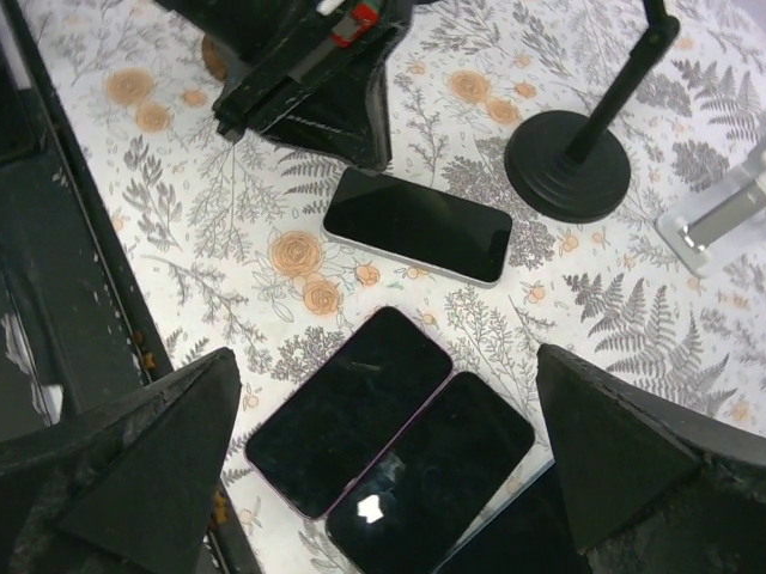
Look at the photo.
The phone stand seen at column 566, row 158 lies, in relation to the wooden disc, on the right side of it in the image.
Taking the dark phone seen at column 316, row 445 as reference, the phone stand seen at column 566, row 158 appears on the right side in the photo.
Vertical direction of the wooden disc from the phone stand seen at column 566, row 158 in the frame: up
